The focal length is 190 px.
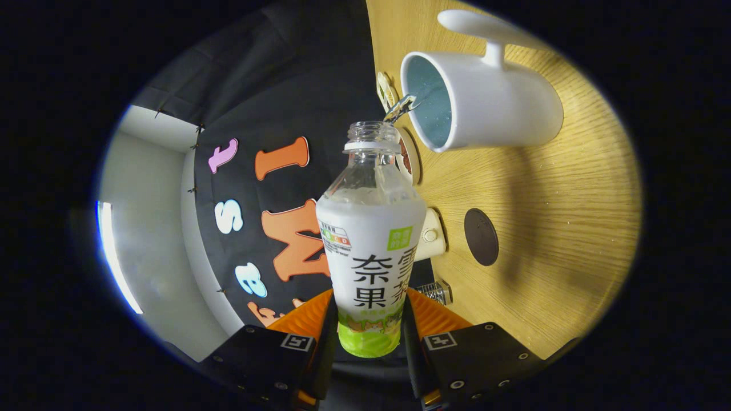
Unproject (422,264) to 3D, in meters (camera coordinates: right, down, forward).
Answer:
(0.211, 0.243, 0.717)

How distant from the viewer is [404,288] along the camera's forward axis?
0.349 ft

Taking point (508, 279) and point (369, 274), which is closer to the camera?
point (369, 274)

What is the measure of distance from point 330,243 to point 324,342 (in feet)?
0.206

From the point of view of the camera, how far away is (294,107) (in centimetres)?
75.2

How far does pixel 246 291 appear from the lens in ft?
2.720

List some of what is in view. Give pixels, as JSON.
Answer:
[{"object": "cup", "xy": [480, 103]}, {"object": "desk", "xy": [559, 217]}]

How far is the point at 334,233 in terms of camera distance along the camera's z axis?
8.4 cm

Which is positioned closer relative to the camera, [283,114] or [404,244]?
[404,244]

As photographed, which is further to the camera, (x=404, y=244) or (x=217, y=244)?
(x=217, y=244)

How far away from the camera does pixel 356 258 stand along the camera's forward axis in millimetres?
86

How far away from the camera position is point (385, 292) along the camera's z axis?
3.79 inches

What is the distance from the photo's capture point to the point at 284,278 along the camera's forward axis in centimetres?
76.0

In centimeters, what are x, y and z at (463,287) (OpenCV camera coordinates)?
(20.1, 18.5, 33.9)

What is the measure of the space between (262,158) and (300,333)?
929 mm

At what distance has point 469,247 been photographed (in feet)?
0.927

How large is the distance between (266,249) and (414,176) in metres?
0.744

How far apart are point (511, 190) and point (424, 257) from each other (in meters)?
0.300
